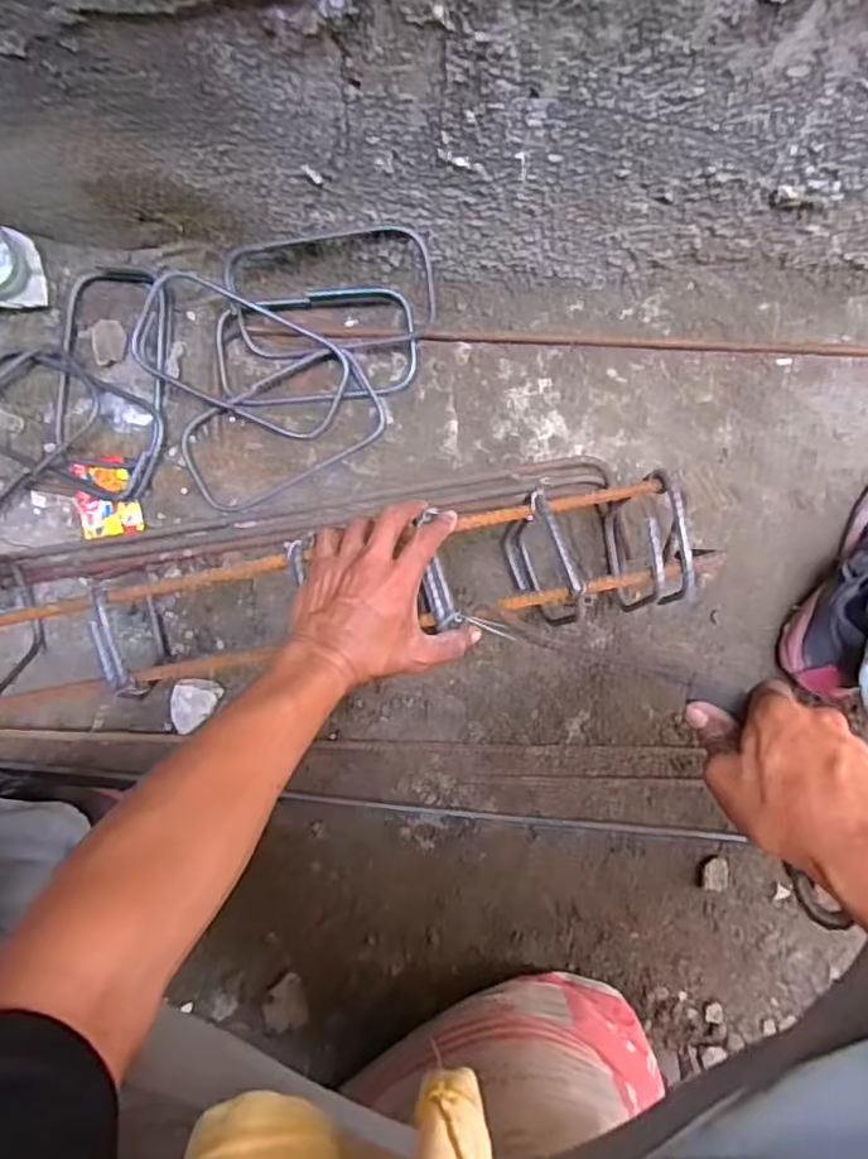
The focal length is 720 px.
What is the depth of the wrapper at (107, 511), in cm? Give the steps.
Edge pixels: (104, 459), (116, 537)
Actual size ≈ 8.3 cm
Apparent size = √((116 - 104)² + (537 - 459)²) = 79 px
Distance = focal length × actual size / apparent size = 720 × 8.3 / 79 = 75.6 cm
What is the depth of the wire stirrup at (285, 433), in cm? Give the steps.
Edge pixels: (193, 482), (376, 391)
Actual size ≈ 20.9 cm
Apparent size = √((376 - 193)² + (482 - 391)²) = 204 px
Distance = focal length × actual size / apparent size = 720 × 20.9 / 204 = 73.8 cm
